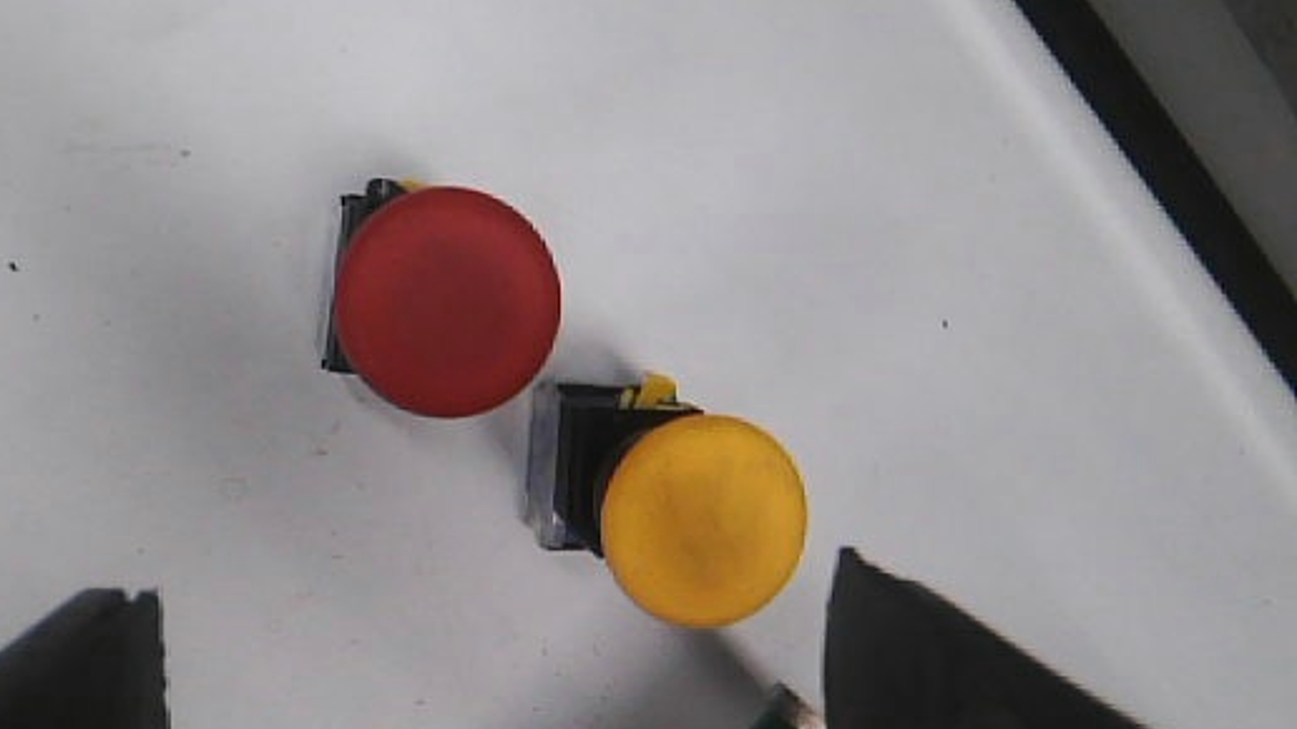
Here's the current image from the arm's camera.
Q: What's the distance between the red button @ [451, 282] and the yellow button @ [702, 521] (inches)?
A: 2.5 in
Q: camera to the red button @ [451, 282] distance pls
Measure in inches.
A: 8.0 in
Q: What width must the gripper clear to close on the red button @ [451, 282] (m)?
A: 0.038 m
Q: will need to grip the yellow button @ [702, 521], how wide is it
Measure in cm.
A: 3.8 cm
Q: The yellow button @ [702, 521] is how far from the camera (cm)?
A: 21.9 cm
